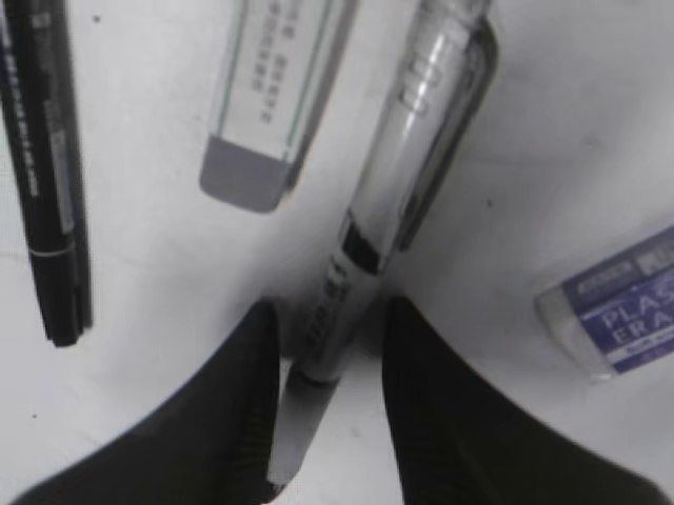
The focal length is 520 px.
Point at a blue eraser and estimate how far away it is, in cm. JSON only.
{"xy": [621, 306], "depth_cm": 10.1}
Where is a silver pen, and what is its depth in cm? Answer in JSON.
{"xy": [411, 167], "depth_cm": 9.0}
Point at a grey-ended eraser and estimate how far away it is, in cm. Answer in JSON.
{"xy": [270, 94], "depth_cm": 8.4}
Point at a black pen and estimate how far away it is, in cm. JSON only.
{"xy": [47, 178], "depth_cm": 10.1}
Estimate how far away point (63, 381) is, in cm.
13.8
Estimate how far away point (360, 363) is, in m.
0.13
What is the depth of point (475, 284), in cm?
11.2
